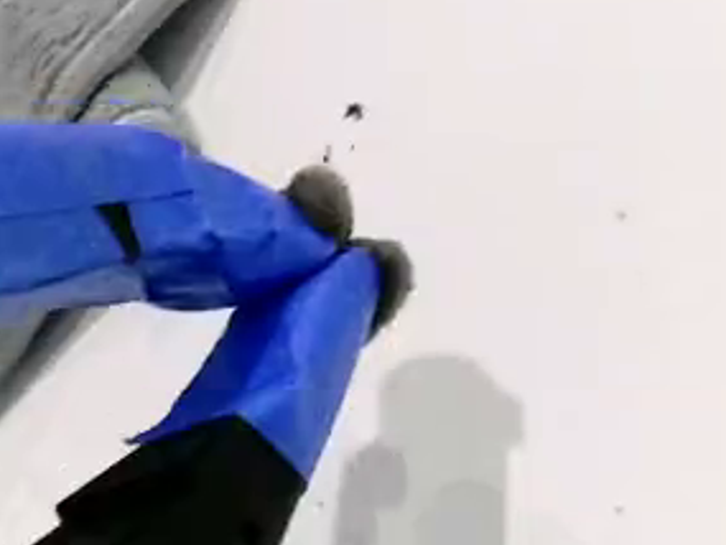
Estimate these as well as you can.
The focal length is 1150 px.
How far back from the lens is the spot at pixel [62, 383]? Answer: Looks like 20.7 centimeters.
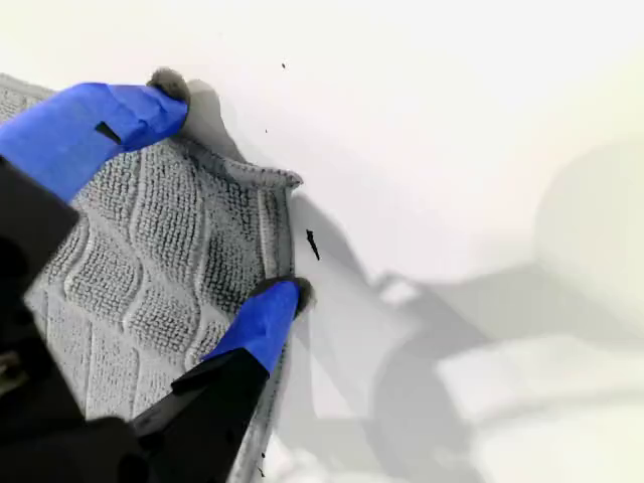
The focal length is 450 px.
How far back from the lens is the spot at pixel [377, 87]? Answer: Looks like 11.2 centimeters.
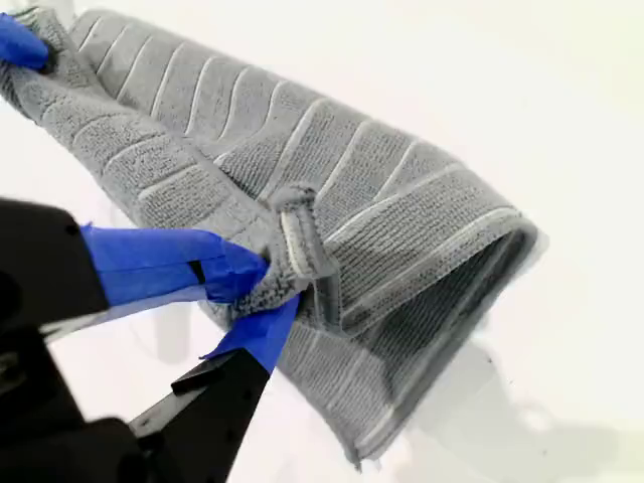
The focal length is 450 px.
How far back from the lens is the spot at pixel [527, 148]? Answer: Looks like 17.3 centimeters.
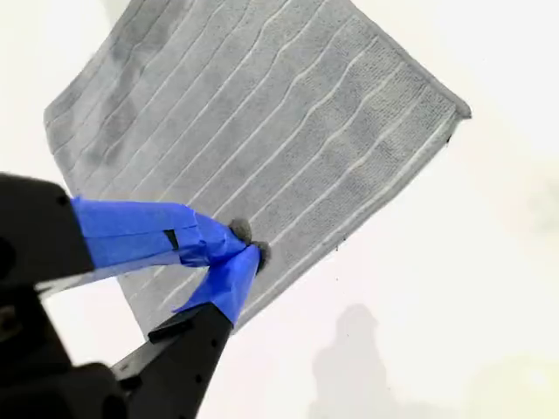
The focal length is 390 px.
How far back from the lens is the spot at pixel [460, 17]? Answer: Looks like 21.2 centimeters.
